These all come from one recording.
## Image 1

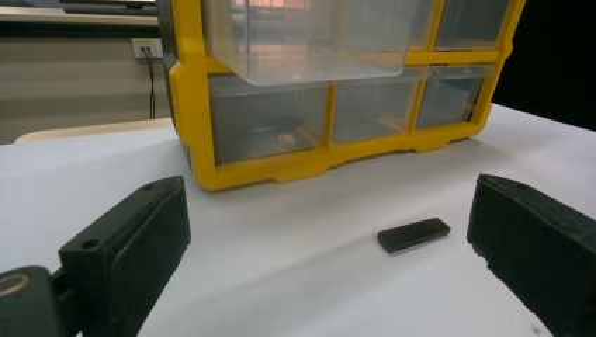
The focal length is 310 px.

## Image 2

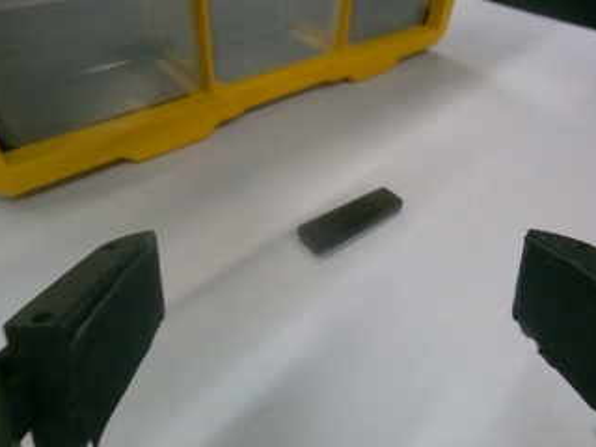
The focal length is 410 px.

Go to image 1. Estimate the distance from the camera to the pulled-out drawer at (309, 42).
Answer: Approx. 17.9 centimetres.
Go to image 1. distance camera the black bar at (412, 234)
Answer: Approx. 23.8 centimetres.
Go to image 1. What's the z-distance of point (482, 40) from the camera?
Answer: Approx. 36.6 centimetres.
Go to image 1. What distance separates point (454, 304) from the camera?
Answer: Approx. 19.4 centimetres.
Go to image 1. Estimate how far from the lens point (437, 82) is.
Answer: Approx. 36.4 centimetres.
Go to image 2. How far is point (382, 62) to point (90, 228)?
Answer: Approx. 27.0 centimetres.
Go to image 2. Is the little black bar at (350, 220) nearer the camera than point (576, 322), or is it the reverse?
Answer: Point (576, 322).
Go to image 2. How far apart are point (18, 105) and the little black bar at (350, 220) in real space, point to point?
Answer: Approx. 17.4 centimetres.
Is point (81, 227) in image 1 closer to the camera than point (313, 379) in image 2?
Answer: No.
